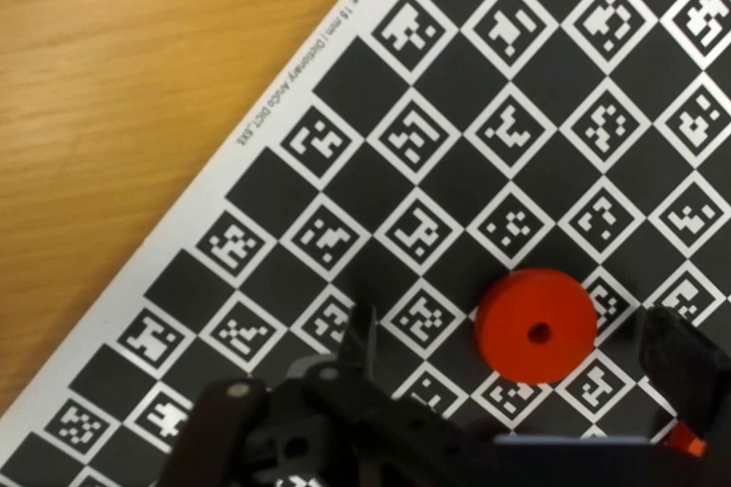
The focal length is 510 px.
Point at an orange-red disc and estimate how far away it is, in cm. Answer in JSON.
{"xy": [535, 323], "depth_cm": 15.9}
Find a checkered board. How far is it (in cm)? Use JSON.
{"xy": [606, 140], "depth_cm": 15.2}
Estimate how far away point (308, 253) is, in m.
0.156
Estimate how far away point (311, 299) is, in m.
0.159
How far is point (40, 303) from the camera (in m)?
0.160
